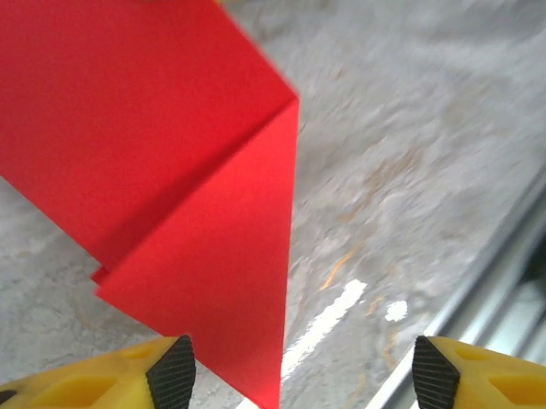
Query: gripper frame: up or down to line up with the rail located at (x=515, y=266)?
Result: down
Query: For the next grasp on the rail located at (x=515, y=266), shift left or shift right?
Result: right
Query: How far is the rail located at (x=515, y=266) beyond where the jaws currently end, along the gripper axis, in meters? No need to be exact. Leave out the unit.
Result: 0.14
